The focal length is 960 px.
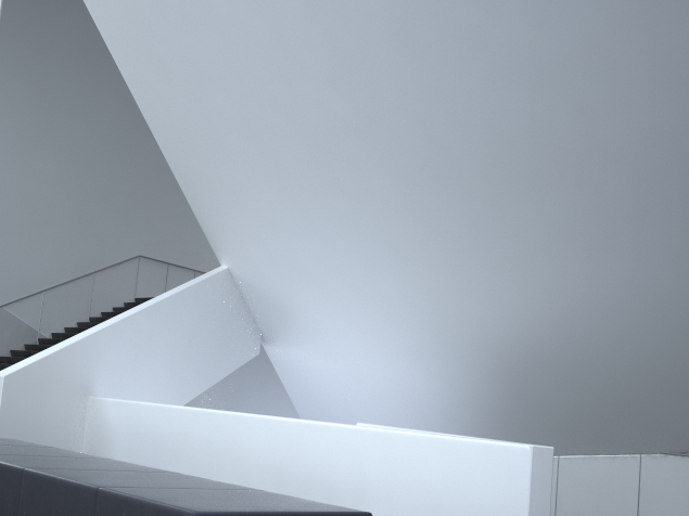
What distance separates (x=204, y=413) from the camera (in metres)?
12.0

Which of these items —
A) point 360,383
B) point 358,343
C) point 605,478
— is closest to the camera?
point 605,478

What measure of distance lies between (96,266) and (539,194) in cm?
1532

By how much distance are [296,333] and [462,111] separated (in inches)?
345

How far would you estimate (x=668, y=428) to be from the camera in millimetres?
11440

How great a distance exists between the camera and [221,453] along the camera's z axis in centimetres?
1159

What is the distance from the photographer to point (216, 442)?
11.7 meters

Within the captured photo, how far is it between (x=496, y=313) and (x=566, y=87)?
4256 mm

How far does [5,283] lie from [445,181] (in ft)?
42.6

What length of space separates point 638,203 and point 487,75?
1846 millimetres

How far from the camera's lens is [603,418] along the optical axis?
485 inches

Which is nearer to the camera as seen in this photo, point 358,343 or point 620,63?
point 620,63

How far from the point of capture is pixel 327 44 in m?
10.8

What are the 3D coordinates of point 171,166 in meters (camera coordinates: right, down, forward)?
(-2.98, -1.58, 16.50)

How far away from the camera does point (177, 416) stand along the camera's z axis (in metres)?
12.4

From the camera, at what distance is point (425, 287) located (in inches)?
518

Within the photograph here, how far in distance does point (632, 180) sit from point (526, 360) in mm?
4201

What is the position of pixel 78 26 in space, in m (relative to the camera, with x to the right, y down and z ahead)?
(-6.32, -5.50, 22.67)

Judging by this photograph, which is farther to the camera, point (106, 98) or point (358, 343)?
point (106, 98)

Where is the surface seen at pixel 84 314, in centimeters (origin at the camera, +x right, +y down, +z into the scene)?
(-624, 136, 2270)

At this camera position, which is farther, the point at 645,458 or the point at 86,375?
the point at 86,375

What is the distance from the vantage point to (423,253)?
1255 cm

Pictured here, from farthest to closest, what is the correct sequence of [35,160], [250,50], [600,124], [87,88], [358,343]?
[87,88], [35,160], [358,343], [250,50], [600,124]
